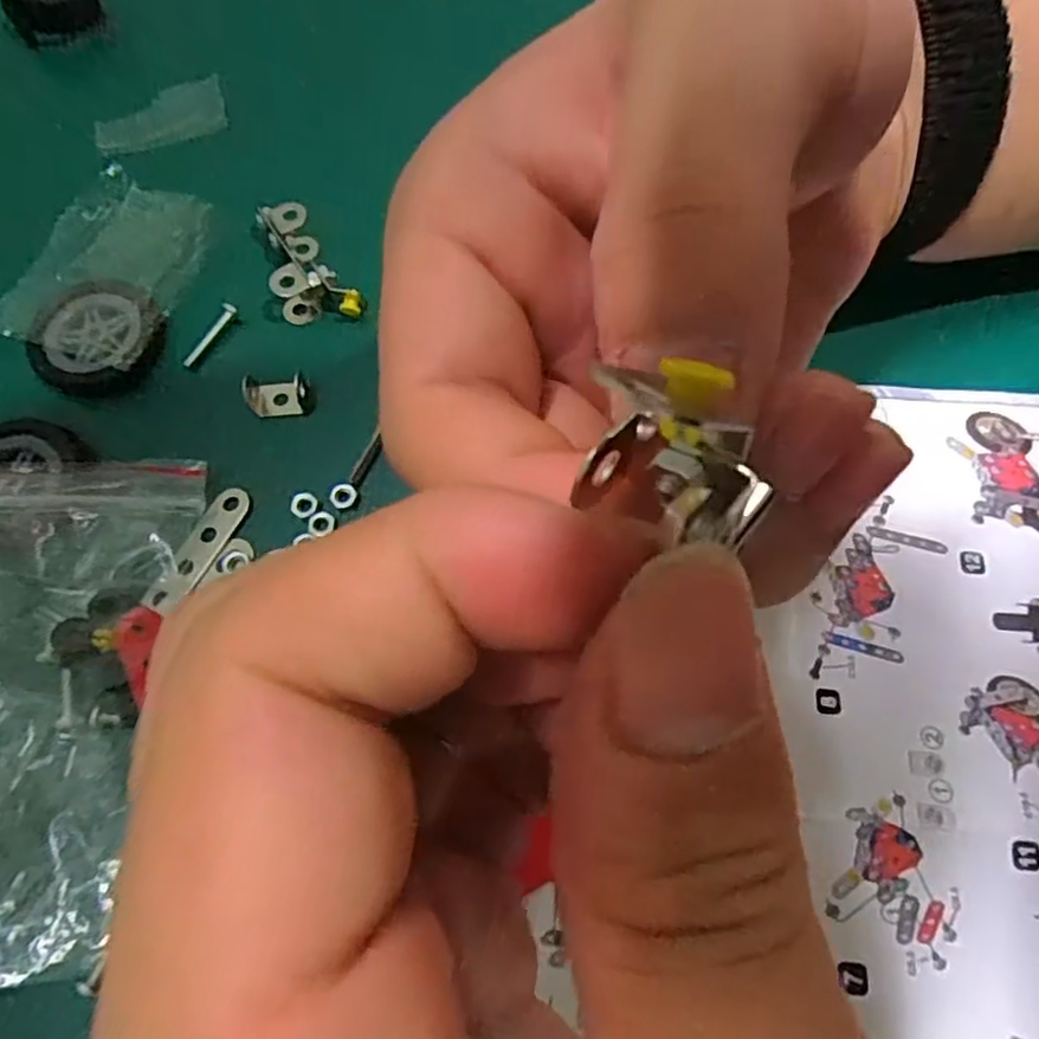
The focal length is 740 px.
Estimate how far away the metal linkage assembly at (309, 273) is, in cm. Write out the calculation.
Endpoints: (279, 204), (355, 321)
True span ≈ 4.1 cm
Span in pixels = √((355 - 279)² + (321 - 204)²) = 140 px
Distance = focal length · true span / span in pixels = 740 · 4.1 / 140 = 21.7 cm
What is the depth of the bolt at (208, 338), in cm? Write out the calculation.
Endpoints: (234, 305), (189, 369)
True span ≈ 2.3 cm
Span in pixels = √((234 - 189)² + (369 - 305)²) = 78 px
Distance = focal length · true span / span in pixels = 740 · 2.3 / 78 = 21.8 cm
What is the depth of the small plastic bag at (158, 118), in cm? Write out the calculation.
Endpoints: (94, 136), (224, 101)
True span ≈ 4.5 cm
Span in pixels = √((224 - 94)² + (136 - 101)²) = 135 px
Distance = focal length · true span / span in pixels = 740 · 4.5 / 135 = 24.7 cm
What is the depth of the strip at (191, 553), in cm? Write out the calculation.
Endpoints: (246, 491), (158, 613)
True span ≈ 3.9 cm
Span in pixels = √((246 - 158)² + (613 - 491)²) = 150 px
Distance = focal length · true span / span in pixels = 740 · 3.9 / 150 = 19.2 cm
